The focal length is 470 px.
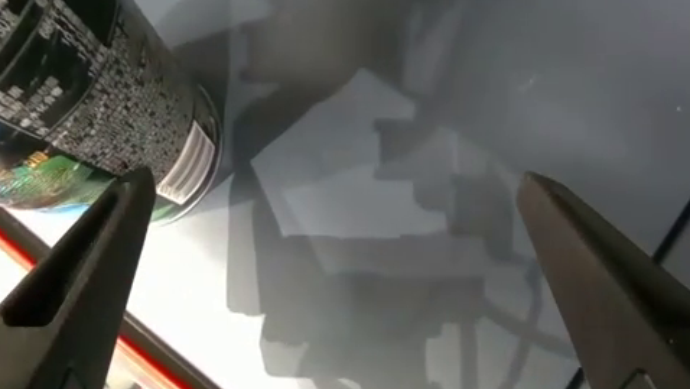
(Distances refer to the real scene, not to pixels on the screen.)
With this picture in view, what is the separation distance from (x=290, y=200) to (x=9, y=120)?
0.397 ft

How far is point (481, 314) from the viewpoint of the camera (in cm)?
19.3

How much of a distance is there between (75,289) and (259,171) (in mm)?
124

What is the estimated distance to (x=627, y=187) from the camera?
20.6 cm

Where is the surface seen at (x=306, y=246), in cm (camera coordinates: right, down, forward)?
(-1.6, 2.1, 19.3)

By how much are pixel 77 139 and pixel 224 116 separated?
0.101 meters

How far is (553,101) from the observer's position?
21.2 cm

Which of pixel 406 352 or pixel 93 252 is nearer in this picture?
pixel 93 252

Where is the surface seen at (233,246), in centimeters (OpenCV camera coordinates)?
(-4.6, 2.2, 19.2)

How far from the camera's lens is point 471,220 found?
0.200 m

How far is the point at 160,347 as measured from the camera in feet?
0.600

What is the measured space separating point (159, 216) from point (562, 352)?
0.166 m

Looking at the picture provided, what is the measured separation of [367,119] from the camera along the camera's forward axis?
0.206m

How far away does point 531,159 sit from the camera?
206 mm

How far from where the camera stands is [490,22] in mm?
217

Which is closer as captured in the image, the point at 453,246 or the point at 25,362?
the point at 25,362

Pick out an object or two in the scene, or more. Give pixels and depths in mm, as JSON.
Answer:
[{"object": "can", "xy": [18, 70], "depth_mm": 79}]
